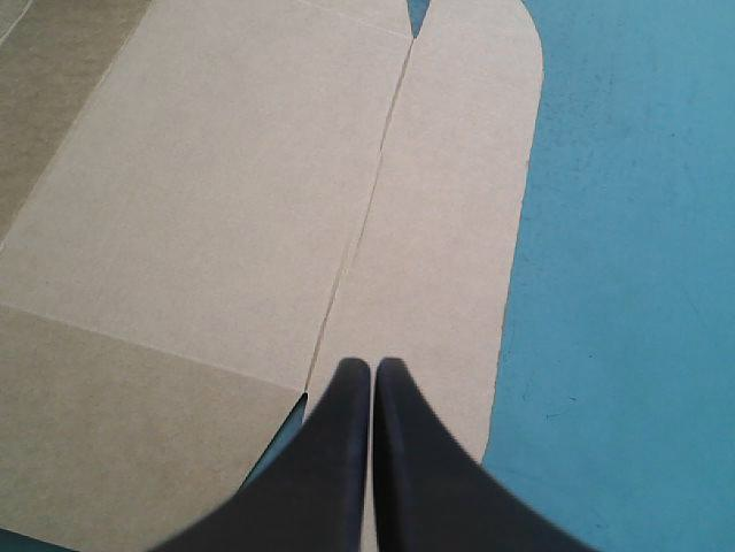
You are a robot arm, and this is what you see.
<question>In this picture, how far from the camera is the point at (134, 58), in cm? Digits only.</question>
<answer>39.1</answer>
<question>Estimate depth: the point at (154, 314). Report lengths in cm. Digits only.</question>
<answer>31.3</answer>
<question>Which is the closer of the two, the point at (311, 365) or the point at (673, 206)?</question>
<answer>point at (311, 365)</answer>
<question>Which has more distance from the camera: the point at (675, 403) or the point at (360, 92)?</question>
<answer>point at (360, 92)</answer>
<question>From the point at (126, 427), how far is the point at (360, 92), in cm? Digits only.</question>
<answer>25.9</answer>
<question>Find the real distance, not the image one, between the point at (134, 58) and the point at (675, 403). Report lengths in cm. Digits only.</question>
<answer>40.5</answer>
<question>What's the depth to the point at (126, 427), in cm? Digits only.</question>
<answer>28.7</answer>
